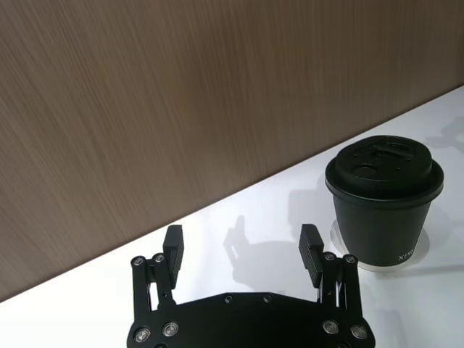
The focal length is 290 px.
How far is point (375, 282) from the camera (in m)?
0.24
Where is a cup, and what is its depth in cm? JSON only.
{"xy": [384, 179], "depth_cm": 20.5}
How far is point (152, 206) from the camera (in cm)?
38.4
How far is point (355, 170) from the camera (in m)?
0.22
